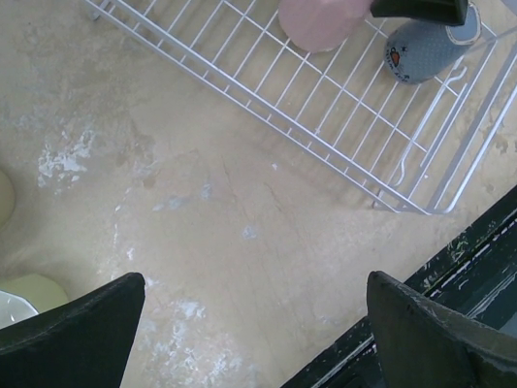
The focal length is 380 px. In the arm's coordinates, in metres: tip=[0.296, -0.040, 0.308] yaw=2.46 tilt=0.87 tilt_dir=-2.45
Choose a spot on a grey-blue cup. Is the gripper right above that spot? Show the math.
Grey-blue cup: at (422, 48)
Going straight down, the gripper lands at: (207, 243)
Gap right in the picture ≈ 0.210 m
Gap up in the picture ≈ 0.204 m
Picture right, in the arm's axes = (cos(yaw), sin(yaw)) = (cos(2.46), sin(2.46)) = (-0.777, 0.630)
Picture up, in the arm's axes = (-sin(yaw), cos(yaw)) = (-0.630, -0.777)
Move = gap right × picture right + gap up × picture up = 0.210 × (-0.777, 0.630) + 0.204 × (-0.630, -0.777) = (-0.292, -0.026) m
Goal = tip + move = (0.296, -0.040) + (-0.292, -0.026) = (0.004, -0.066) m
Length of the move = √((-0.292)² + (-0.026)²) = 0.293 m
Lined up (within 0.02 m)? 0.293 ≥ 0.02, so no
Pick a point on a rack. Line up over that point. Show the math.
Rack: at (409, 145)
Going straight down, the gripper lands at: (207, 243)
Gap right in the picture ≈ 0.261 m
Gap up in the picture ≈ 0.126 m
Picture right, in the arm's axes = (cos(yaw), sin(yaw)) = (cos(2.46), sin(2.46)) = (-0.777, 0.630)
Picture up, in the arm's axes = (-sin(yaw), cos(yaw)) = (-0.630, -0.777)
Move = gap right × picture right + gap up × picture up = 0.261 × (-0.777, 0.630) + 0.126 × (-0.630, -0.777) = (-0.282, 0.067) m
Goal = tip + move = (0.296, -0.040) + (-0.282, 0.067) = (0.014, 0.027) m
Length of the move = √((-0.282)² + 0.067²) = 0.290 m
Already lined up (within 0.02 m)? 0.290 ≥ 0.02, so no
